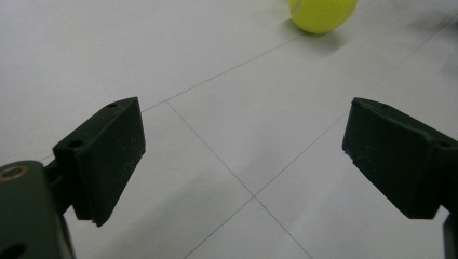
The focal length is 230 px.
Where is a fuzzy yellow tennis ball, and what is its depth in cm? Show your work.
Pixel: (319, 15)
Edge pixels: (292, 16), (349, 16)
Size in pixels = 349 - 292 = 57 px
Real size ≈ 5.5 cm
Distance from the camera = focal length · real size / size in pixels = 230 · 5.5 / 57 = 22.2 cm
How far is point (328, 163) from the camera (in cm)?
15.1
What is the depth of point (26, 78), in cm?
16.7
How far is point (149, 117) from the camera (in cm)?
15.6
